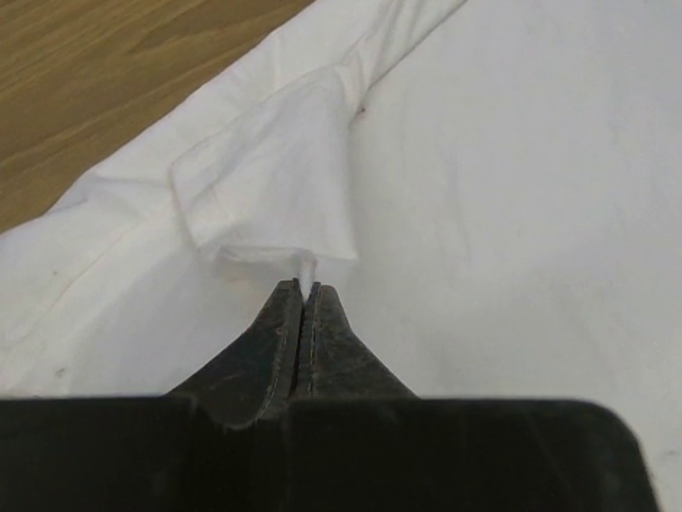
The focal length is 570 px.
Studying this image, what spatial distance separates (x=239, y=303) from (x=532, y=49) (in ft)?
0.686

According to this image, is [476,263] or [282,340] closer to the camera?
[282,340]

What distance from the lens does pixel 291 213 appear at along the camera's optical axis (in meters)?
0.250

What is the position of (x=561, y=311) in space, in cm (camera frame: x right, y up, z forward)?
(10.6, -2.7, 27.6)

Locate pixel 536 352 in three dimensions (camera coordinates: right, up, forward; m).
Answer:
(0.093, -0.045, 0.272)

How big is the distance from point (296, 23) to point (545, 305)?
19.6cm

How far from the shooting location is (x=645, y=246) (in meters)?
0.284

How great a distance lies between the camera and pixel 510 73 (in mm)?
305

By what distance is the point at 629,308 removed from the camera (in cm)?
27.7

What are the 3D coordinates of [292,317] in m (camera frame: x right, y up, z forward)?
(-0.010, -0.012, 0.114)

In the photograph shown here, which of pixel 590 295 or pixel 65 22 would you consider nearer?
pixel 590 295

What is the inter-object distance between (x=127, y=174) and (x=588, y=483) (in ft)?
0.892

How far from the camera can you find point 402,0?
0.307m

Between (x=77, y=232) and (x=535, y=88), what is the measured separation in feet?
0.801

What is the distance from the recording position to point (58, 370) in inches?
9.86

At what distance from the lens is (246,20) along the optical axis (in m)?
0.313

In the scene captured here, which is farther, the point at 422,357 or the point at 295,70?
the point at 295,70

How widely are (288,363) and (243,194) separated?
174 millimetres

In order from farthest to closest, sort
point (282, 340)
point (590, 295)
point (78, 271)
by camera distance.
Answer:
point (590, 295) > point (78, 271) > point (282, 340)

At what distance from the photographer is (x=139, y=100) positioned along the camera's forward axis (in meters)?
0.301

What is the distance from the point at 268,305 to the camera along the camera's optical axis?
12.3 cm

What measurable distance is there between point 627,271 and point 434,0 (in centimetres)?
17.6

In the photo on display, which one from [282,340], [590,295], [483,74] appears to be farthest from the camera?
[483,74]
